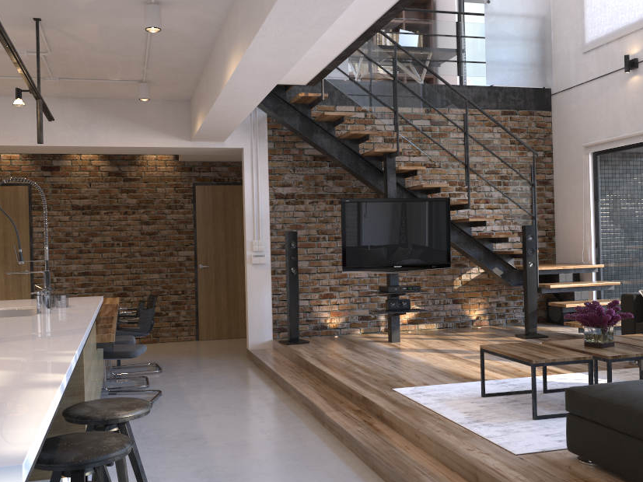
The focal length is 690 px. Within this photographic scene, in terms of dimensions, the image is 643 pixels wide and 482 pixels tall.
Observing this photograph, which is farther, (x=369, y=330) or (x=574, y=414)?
(x=369, y=330)

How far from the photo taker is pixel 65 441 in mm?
2295

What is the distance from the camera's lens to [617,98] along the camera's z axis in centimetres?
761

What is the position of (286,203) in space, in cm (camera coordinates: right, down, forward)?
(-40, -43, 781)

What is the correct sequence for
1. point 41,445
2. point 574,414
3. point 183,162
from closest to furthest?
point 41,445 < point 574,414 < point 183,162

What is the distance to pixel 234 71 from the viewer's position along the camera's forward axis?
455cm

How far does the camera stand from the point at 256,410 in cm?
530

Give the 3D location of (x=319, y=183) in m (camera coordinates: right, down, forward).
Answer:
(-0.03, -0.66, 7.92)

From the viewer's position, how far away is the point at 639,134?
23.8 feet

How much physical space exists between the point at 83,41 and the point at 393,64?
3.21 m

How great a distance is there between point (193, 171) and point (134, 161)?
30.4 inches

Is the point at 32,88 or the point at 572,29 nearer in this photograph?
the point at 32,88

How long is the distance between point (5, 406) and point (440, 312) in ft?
23.2

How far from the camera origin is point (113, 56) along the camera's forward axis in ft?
18.6

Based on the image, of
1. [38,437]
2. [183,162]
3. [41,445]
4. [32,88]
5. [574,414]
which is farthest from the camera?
[183,162]

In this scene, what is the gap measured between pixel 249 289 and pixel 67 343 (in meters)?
5.01

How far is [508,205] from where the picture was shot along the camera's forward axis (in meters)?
7.50

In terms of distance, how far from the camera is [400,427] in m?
4.17

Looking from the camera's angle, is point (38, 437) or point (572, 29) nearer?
point (38, 437)

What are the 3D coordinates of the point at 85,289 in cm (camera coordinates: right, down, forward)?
(-306, 63, 887)

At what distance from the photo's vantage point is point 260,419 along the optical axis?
502 cm

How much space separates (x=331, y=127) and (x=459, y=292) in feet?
8.57

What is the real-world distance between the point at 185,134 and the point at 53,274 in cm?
282
